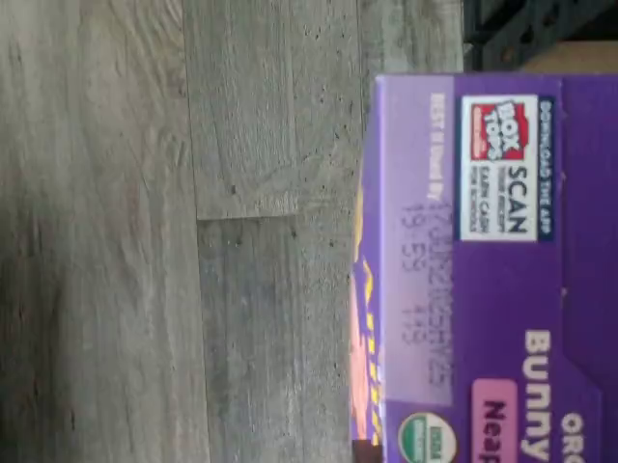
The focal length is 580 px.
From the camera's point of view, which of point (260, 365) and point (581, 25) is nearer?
point (581, 25)

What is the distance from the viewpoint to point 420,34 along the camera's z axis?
482 millimetres

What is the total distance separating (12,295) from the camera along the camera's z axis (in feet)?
1.574

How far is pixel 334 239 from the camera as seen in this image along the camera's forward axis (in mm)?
486

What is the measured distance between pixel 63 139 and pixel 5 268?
0.116 m

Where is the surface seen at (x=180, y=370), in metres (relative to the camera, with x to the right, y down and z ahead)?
(-0.114, 0.107, 0.486)

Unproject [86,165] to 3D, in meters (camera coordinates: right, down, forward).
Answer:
(-0.189, -0.063, 0.478)

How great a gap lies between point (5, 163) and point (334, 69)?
0.279 meters

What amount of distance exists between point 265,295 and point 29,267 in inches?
7.61

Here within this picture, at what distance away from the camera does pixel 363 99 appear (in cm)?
48.3

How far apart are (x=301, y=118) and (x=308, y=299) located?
0.495ft

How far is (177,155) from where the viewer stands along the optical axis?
1.574ft

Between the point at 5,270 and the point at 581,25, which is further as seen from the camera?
the point at 5,270

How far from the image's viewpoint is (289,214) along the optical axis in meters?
0.484

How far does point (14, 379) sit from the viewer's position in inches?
18.97

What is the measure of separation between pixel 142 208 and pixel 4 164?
11.6 cm

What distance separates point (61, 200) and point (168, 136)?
0.101 m

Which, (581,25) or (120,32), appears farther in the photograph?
(120,32)

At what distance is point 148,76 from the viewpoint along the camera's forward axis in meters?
0.477

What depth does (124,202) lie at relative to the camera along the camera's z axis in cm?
48.0

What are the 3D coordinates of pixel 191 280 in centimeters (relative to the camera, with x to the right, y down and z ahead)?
(-10.4, 3.2, 48.4)
